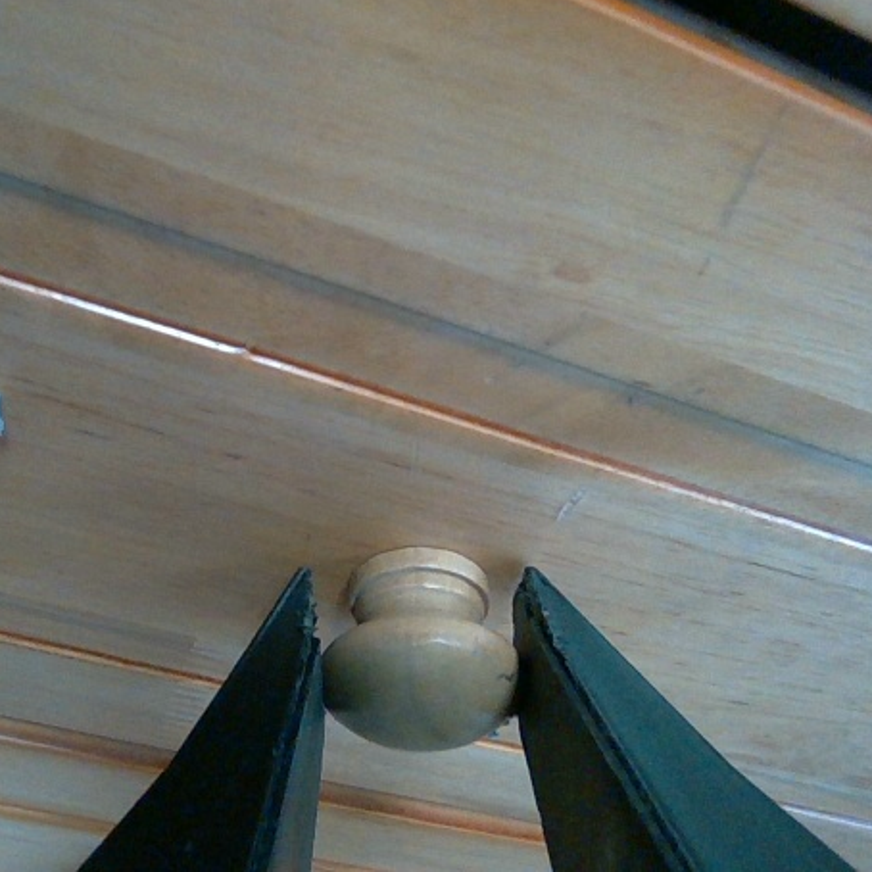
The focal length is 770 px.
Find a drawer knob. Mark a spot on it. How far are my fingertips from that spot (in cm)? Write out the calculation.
Where the fingertips would meet: pixel (395, 592), depth ≈ 10.0 cm
Drawer knob: pixel (421, 671), depth ≈ 8.5 cm
Ahead = object depth − fingertip depth = 8.5 − 10.0 = -1.5 cm
Right of the fingertips ≈ 0.2 cm
Down from the fingertips ≈ 0.6 cm
Total distance = √(ahead² + right² + down²) = √((-1.5)² + 0.2² + 0.6²) = 1.6 cm
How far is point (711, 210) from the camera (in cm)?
6.3
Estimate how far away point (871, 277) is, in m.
0.067
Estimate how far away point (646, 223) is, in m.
0.064
